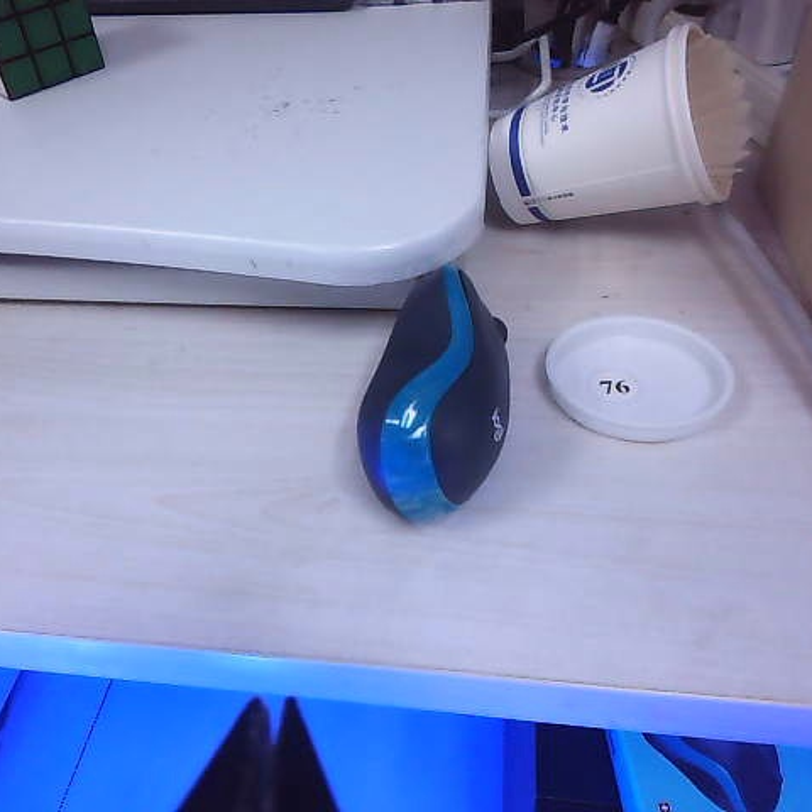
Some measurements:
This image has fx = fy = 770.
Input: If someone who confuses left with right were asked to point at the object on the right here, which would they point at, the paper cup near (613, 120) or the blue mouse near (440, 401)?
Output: The blue mouse.
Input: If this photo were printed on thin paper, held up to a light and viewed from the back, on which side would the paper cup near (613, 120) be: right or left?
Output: Left.
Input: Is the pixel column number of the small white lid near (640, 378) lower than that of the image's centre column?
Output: No.
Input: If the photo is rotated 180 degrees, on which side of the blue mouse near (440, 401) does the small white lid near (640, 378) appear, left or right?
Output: Left.
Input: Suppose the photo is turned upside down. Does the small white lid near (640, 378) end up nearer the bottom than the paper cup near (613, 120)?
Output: No.
